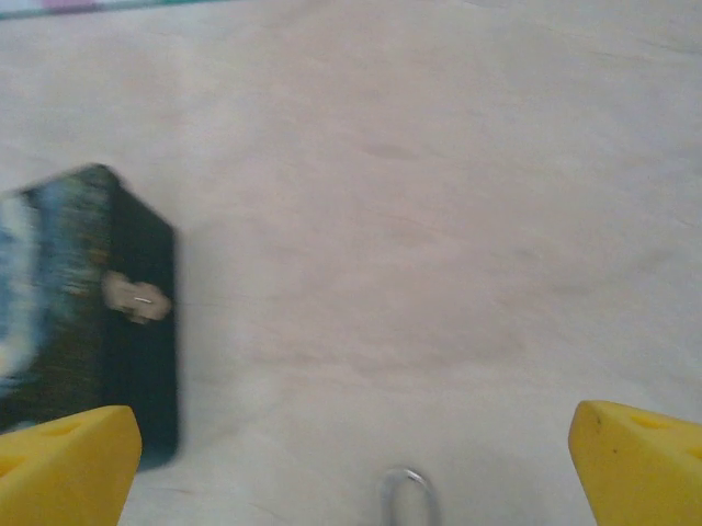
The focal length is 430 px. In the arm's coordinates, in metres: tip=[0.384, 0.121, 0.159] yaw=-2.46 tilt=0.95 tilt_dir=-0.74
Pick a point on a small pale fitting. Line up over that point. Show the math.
Small pale fitting: at (137, 297)
Spot straight below the gripper: (411, 460)
Offset right in the image ≈ -0.145 m
Offset up in the image ≈ 0.084 m
Image right, in the arm's axes = (cos(yaw), sin(yaw)) = (cos(-2.46), sin(-2.46)) = (-0.777, -0.630)
Image up, in the arm's axes = (-sin(yaw), cos(yaw)) = (0.630, -0.777)
Move = offset right · image right + offset up · image up = -0.145 · (-0.777, -0.630) + 0.084 · (0.630, -0.777) = (0.166, 0.026) m
Goal = tip + move = (0.384, 0.121) + (0.166, 0.026) = (0.550, 0.147) m
Length of the move = √(0.166² + 0.026²) = 0.168 m
Lined up before the move (within 0.02 m)? 0.168 ≥ 0.02, so no
